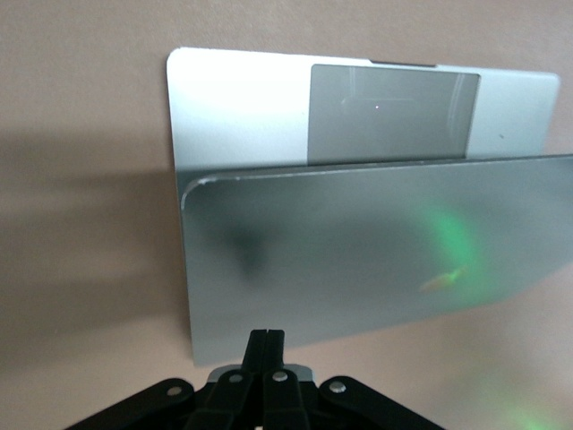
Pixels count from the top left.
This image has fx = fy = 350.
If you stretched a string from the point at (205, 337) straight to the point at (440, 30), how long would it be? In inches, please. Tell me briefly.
Around 10.7 inches, point to point.
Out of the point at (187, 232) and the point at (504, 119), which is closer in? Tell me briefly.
Should be the point at (187, 232).
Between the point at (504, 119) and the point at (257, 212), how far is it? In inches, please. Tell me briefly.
I get 8.5 inches.
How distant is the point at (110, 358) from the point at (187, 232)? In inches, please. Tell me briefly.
It comes to 4.2 inches.
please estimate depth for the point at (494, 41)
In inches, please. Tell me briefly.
Estimated at 10.0 inches.
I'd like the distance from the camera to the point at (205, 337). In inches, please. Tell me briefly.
Somewhere near 9.9 inches.
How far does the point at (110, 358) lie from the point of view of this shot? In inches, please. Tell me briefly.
Looks like 9.4 inches.
